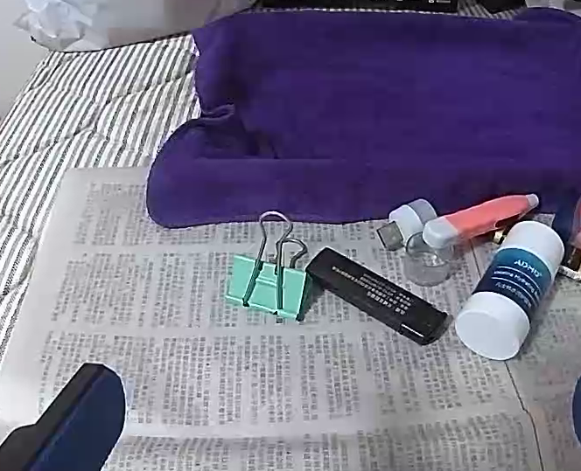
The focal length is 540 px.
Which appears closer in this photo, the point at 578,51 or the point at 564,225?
the point at 564,225

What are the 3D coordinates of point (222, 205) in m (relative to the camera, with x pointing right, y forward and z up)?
(-0.041, 0.321, 0.018)

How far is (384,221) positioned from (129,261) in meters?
0.16

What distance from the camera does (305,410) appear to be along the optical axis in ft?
0.80

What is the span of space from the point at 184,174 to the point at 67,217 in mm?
92

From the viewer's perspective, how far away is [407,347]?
26.9 cm

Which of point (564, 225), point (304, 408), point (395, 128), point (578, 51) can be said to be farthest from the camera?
point (578, 51)

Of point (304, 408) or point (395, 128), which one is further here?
point (395, 128)

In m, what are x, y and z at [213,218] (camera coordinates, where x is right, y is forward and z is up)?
(-0.047, 0.326, 0.010)

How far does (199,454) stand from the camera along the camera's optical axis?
22.9 centimetres

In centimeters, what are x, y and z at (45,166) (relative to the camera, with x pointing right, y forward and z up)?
(-18.9, 38.0, 5.1)

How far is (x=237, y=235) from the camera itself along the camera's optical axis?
0.32m

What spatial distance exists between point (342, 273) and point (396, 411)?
82 mm

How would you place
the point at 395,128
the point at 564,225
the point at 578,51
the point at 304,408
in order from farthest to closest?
the point at 578,51 → the point at 395,128 → the point at 564,225 → the point at 304,408

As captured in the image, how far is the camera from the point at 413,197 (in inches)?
12.36

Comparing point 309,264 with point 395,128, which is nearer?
point 309,264

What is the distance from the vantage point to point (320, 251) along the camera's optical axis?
0.987 feet

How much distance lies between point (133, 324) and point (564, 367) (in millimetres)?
232

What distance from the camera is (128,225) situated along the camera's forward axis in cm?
33.2

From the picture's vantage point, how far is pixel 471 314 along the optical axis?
248mm

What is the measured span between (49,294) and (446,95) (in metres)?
0.33

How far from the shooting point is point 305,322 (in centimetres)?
28.2

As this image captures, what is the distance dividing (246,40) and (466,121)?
0.20 meters
